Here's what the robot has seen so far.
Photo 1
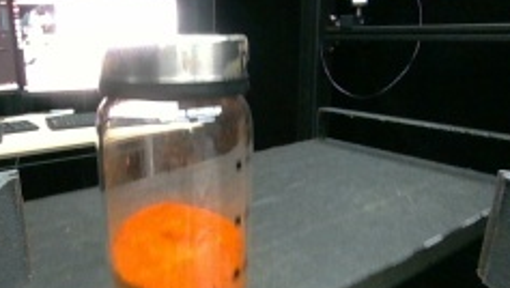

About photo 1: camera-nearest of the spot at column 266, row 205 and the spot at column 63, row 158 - The spot at column 266, row 205.
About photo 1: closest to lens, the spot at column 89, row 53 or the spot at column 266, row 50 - The spot at column 266, row 50.
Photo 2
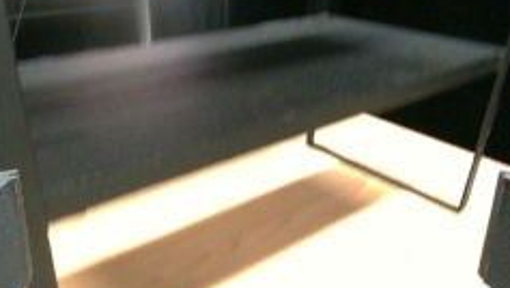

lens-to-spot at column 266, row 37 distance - 42 centimetres.
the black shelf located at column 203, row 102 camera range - 27 centimetres.
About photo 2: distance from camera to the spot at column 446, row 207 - 41 centimetres.
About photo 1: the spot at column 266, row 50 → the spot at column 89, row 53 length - 89 centimetres.
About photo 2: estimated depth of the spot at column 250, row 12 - 150 centimetres.
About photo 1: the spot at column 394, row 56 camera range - 138 centimetres.
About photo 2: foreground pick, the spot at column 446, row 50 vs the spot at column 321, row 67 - The spot at column 321, row 67.
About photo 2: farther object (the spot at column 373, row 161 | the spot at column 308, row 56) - The spot at column 373, row 161.
